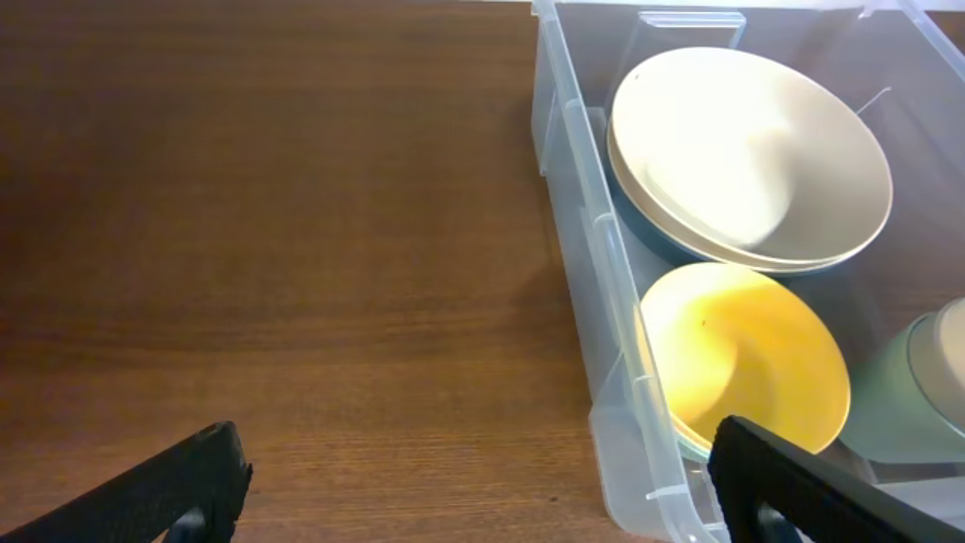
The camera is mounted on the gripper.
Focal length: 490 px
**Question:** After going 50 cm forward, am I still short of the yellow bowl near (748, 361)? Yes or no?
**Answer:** No.

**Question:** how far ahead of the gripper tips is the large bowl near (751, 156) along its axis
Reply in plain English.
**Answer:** The approach depth from the fingertips to the large bowl near (751, 156) is about 34 cm.

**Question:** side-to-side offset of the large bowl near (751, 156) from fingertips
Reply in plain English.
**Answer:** I need to move sideways to line up with the large bowl near (751, 156), and the move is 23 cm right.

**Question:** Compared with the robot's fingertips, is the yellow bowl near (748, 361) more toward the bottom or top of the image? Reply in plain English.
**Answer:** The yellow bowl near (748, 361) is nearer the top of the image than the robot's fingertips.

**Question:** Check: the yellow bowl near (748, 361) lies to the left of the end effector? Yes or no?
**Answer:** No.

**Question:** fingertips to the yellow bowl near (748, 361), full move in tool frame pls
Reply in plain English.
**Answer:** In the end effector's own frame, reaching the yellow bowl near (748, 361) takes a move of 18 cm right, 12 cm down and 20 cm forward.

